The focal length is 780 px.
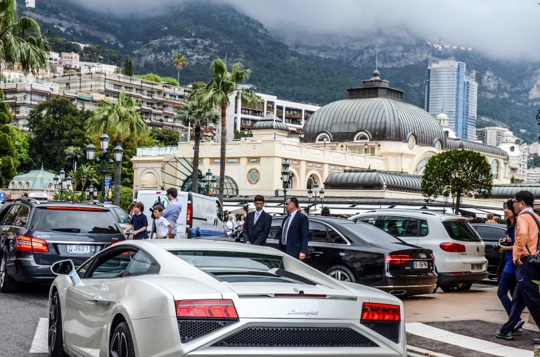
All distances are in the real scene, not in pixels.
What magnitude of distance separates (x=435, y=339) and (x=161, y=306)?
5799mm

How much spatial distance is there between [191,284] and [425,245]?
10.8m

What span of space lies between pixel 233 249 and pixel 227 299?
1.37 metres

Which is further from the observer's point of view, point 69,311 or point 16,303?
point 16,303

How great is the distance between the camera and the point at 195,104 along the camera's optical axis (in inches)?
2054

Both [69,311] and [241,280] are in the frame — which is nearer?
[241,280]

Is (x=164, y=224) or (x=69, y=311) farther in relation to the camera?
(x=164, y=224)

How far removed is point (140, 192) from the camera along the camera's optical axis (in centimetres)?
2849

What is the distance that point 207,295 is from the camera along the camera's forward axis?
4.76m

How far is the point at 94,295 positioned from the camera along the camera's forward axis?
5.97 m

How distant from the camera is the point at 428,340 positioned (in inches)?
380

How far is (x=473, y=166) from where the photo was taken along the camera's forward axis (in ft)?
175

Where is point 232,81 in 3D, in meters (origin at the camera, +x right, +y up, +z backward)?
(-2.36, 6.13, -49.63)

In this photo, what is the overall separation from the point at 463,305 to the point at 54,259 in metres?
6.97

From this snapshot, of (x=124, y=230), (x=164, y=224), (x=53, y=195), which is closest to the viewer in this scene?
(x=124, y=230)

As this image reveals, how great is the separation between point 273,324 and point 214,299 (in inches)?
15.3

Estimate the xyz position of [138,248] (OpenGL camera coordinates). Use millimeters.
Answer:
(-1032, -548, -6128)

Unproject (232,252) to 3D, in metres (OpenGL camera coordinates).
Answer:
(-0.29, -0.57, -6.06)

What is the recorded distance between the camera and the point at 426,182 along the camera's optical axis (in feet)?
181

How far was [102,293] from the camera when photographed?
228 inches

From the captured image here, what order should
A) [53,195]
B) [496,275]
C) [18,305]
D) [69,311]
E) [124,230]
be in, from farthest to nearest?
1. [53,195]
2. [496,275]
3. [124,230]
4. [18,305]
5. [69,311]

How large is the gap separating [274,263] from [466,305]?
27.1 feet

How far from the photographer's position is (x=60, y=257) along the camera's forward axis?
1250 cm
